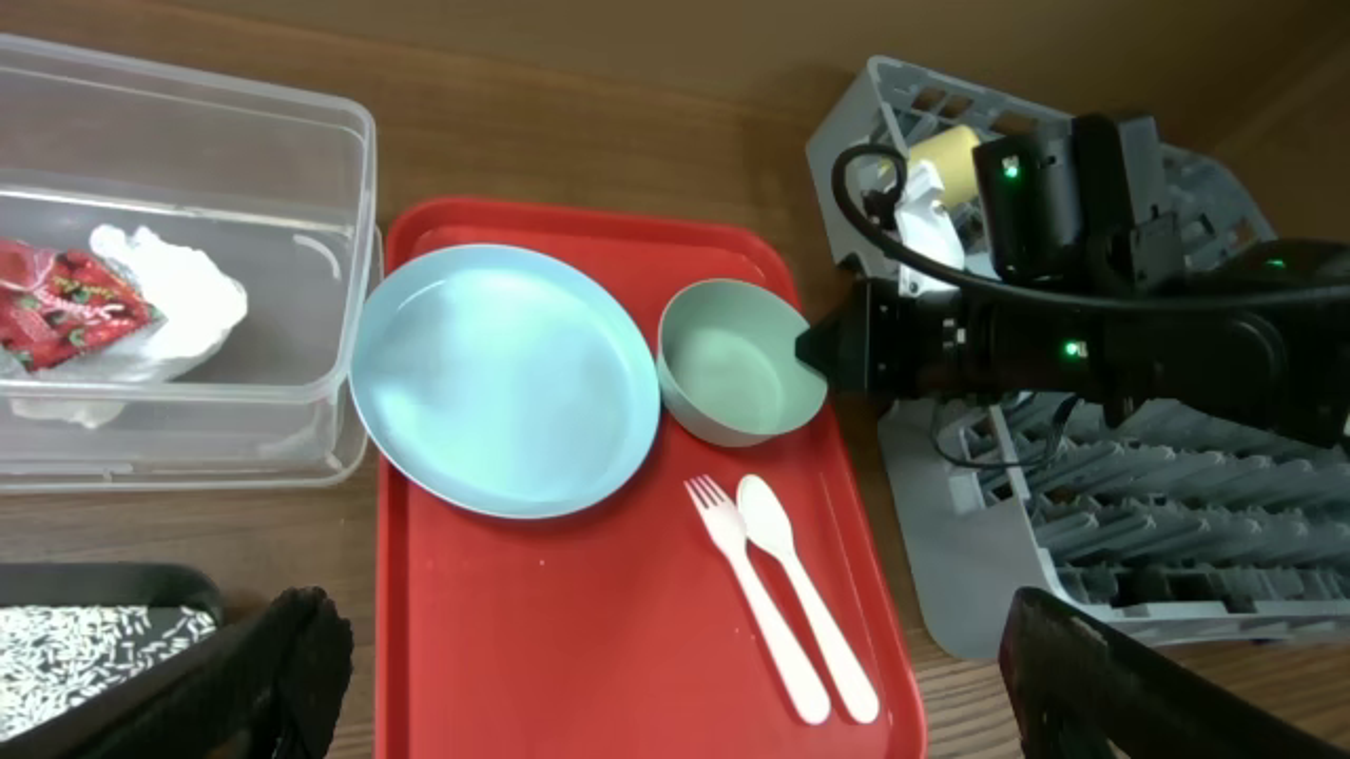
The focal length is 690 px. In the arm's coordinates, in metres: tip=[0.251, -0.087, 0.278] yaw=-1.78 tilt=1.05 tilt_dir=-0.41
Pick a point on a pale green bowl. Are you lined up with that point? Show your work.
Pale green bowl: at (743, 393)
Spot straight below the gripper: (471, 749)
Gap right in the image ≈ 0.149 m
Gap up in the image ≈ 0.228 m
Image right, in the arm's axes = (cos(yaw), sin(yaw)) = (cos(-1.78), sin(-1.78)) = (-0.208, -0.978)
Image up, in the arm's axes = (-sin(yaw), cos(yaw)) = (0.978, -0.208)
Move = gap right · image right + gap up · image up = 0.149 · (-0.208, -0.978) + 0.228 · (0.978, -0.208) = (0.192, -0.193) m
New position = tip + move = (0.251, -0.087) + (0.192, -0.193) = (0.443, -0.280) m
Distance to move = √(0.192² + (-0.193)²) = 0.272 m
Lined up (within 0.02 m)? 0.272 ≥ 0.02, so no
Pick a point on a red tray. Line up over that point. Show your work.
Red tray: at (570, 644)
Spot straight below the gripper: (471, 749)
Gap right in the image ≈ 0.044 m
Gap up in the image ≈ 0.052 m
Image right, in the arm's axes = (cos(yaw), sin(yaw)) = (cos(-1.78), sin(-1.78)) = (-0.208, -0.978)
Image up, in the arm's axes = (-sin(yaw), cos(yaw)) = (0.978, -0.208)
Move = gap right · image right + gap up · image up = 0.044 · (-0.208, -0.978) + 0.052 · (0.978, -0.208) = (0.042, -0.054) m
New position = tip + move = (0.251, -0.087) + (0.042, -0.054) = (0.293, -0.141) m
Distance to move = √(0.042² + (-0.054)²) = 0.068 m
Lined up before the move (within 0.02 m)? 0.068 ≥ 0.02, so no
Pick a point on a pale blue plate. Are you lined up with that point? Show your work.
Pale blue plate: at (503, 370)
Spot straight below the gripper: (471, 749)
Gap right in the image ≈ -0.015 m, after correcting for the viewing angle (in raw pixels, the point is right of the landing spot)
Gap up in the image ≈ 0.212 m
Image right, in the arm's axes = (cos(yaw), sin(yaw)) = (cos(-1.78), sin(-1.78)) = (-0.208, -0.978)
Image up, in the arm's axes = (-sin(yaw), cos(yaw)) = (0.978, -0.208)
Move = gap right · image right + gap up · image up = -0.015 · (-0.208, -0.978) + 0.212 · (0.978, -0.208) = (0.210, -0.029) m
New position = tip + move = (0.251, -0.087) + (0.210, -0.029) = (0.461, -0.116) m
Distance to move = √(0.210² + (-0.029)²) = 0.212 m
Lined up (within 0.02 m)? 0.212 ≥ 0.02, so no
